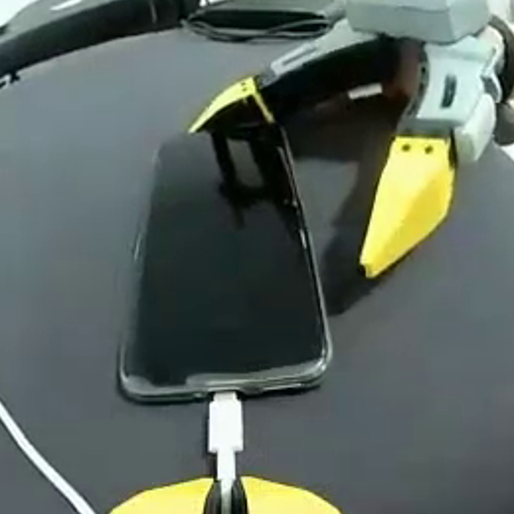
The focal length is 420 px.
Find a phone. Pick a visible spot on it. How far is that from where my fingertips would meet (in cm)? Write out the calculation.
Where the fingertips would meet: pixel (206, 455), depth ≈ 12.4 cm
Phone: pixel (228, 317), depth ≈ 15.9 cm
Ahead = object depth − fingertip depth = 15.9 − 12.4 = 3.5 cm
Right of the fingertips ≈ 0.8 cm
Down from the fingertips ≈ -4.2 cm
Distance = √(ahead² + right² + down²) = √(3.5² + 0.8² + (-4.2)²) = 5.5 cm
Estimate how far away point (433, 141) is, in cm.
13.4
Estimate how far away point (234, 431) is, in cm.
12.8
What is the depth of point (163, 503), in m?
0.092
